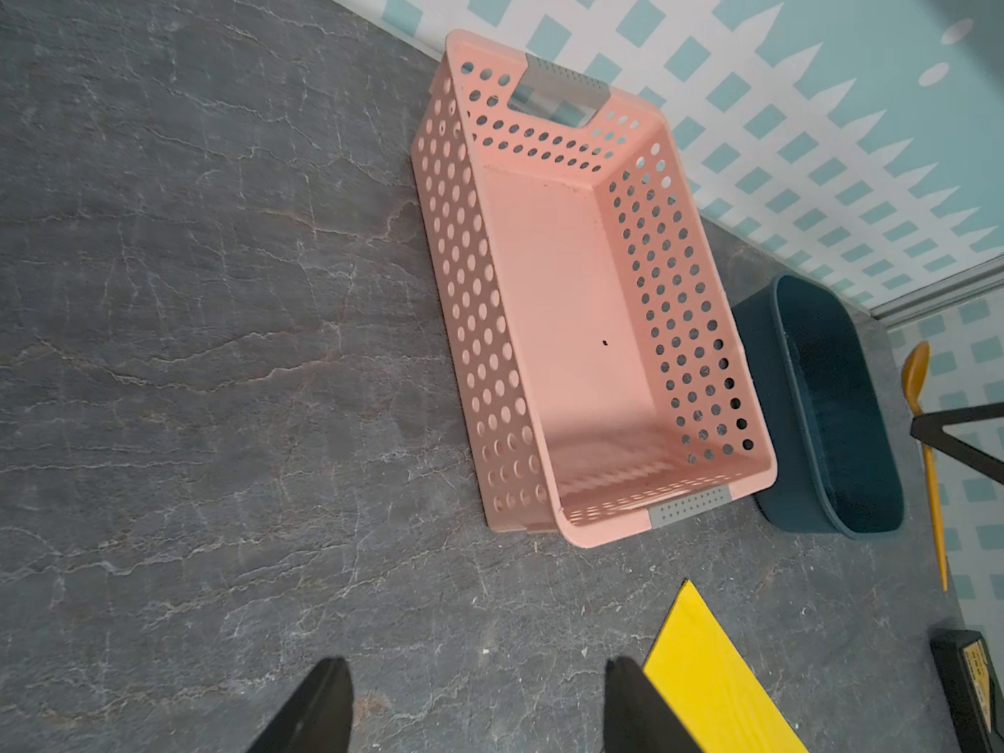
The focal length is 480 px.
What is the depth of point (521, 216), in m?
0.398
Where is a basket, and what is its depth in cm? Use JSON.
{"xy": [616, 426], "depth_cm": 38.8}
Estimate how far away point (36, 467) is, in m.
0.209
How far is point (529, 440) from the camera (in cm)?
25.7
